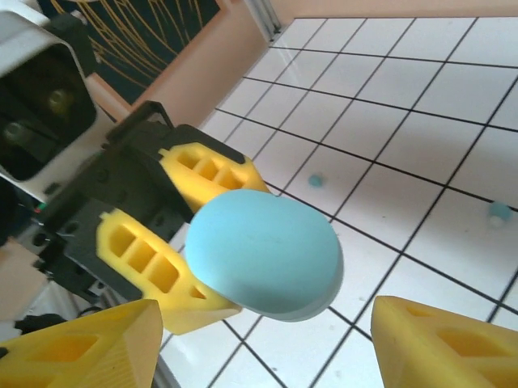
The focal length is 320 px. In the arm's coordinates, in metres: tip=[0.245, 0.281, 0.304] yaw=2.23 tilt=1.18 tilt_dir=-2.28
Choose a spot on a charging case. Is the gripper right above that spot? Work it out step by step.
Charging case: at (263, 250)
Going straight down, the gripper lands at: (275, 321)
Offset right in the picture ≈ 0.000 m
Offset up in the picture ≈ 0.020 m
Picture right, in the arm's axes = (cos(yaw), sin(yaw)) = (cos(2.23), sin(2.23)) = (-0.612, 0.790)
Picture up, in the arm's axes = (-sin(yaw), cos(yaw)) = (-0.790, -0.612)
Move = offset right × picture right + offset up × picture up = 0.000 × (-0.612, 0.790) + 0.020 × (-0.790, -0.612) = (-0.016, -0.012) m
Target = tip + move = (0.245, 0.281) + (-0.016, -0.012) = (0.229, 0.269) m
Distance to move = √((-0.016)² + (-0.012)²) = 0.02000 m
Lined up (within 0.02 m)? 0.02000 ≥ 0.02, so no
